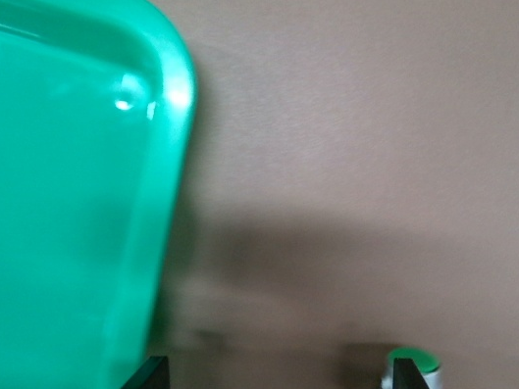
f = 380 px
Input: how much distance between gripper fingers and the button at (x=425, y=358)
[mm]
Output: 76
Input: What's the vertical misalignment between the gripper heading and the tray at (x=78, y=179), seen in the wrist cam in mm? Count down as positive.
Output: -81
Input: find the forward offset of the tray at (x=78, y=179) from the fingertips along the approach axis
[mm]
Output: 18
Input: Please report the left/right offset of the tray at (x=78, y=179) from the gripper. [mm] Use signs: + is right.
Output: -95
